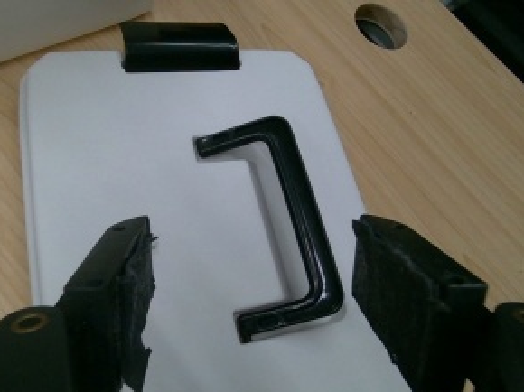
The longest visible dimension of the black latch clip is 6.5 cm.
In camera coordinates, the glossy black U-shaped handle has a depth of 18.5 cm.
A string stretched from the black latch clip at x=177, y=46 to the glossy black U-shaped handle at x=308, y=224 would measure 12.7 cm.
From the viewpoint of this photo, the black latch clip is 22.4 cm away.
